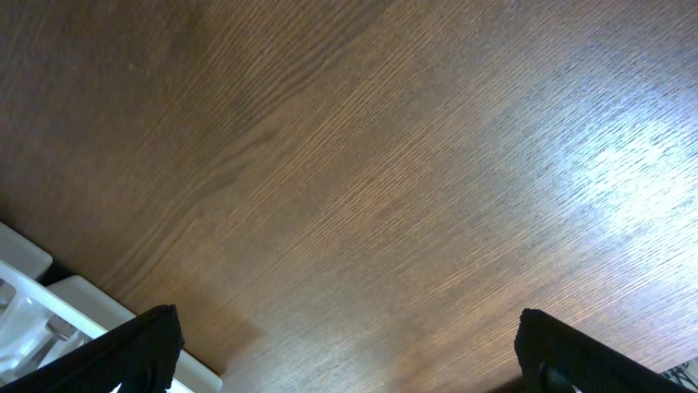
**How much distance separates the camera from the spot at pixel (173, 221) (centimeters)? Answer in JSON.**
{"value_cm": 30.3}

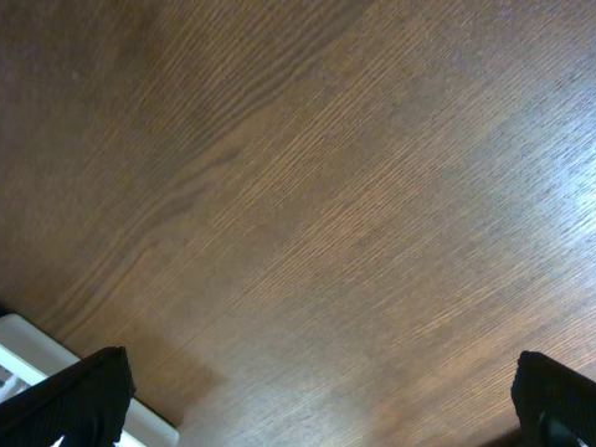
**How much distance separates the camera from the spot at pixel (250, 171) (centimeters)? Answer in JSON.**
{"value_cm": 26.9}

